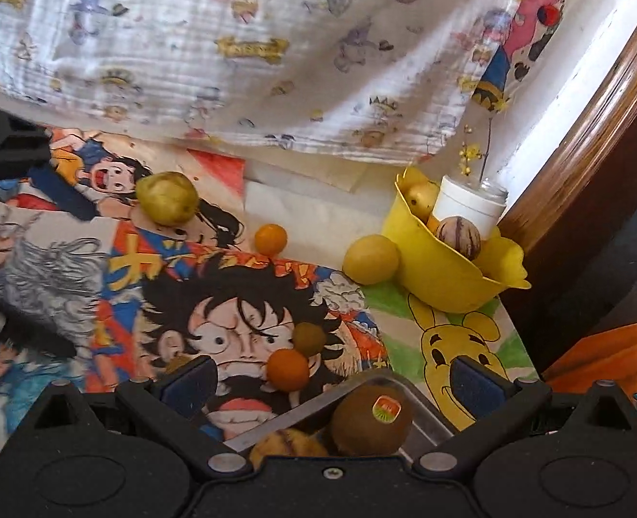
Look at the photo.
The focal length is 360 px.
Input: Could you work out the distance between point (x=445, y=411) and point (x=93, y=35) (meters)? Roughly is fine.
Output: About 0.51 meters
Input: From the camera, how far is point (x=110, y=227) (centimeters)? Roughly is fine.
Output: About 28 centimeters
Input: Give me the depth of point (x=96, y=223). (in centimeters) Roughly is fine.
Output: About 28 centimeters
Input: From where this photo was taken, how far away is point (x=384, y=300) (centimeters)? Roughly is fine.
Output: About 40 centimeters
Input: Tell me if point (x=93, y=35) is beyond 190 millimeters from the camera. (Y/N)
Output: Y
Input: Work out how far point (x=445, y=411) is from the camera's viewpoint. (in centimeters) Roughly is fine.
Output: About 31 centimeters
